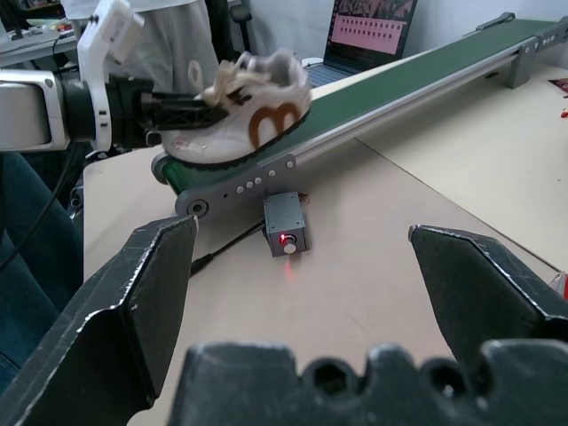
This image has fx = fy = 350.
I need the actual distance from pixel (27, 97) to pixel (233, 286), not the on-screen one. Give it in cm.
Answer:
Approx. 22.0 cm
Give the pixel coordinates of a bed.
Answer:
No bed in view, so I can't say.
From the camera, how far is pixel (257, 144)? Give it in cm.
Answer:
Approx. 34.7 cm
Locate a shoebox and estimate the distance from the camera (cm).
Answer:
I can't see the shoebox here.
